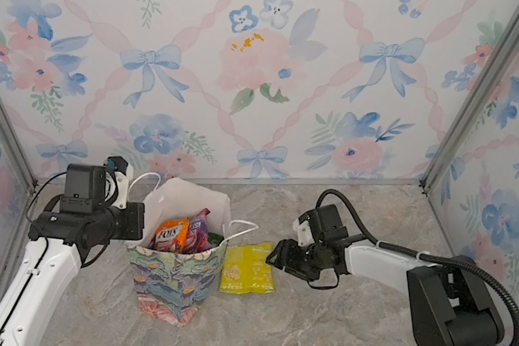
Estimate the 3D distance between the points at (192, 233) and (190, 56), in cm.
42.0
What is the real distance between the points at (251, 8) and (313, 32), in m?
0.153
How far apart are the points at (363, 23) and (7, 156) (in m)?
0.955
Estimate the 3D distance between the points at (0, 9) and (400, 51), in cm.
89.1
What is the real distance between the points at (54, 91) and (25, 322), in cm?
75.2
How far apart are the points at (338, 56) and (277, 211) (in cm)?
41.8
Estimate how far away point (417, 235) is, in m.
1.111
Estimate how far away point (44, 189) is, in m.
0.658
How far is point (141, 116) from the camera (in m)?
1.099
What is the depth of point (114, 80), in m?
1.022
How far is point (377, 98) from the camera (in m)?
1.060
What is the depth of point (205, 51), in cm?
96.7
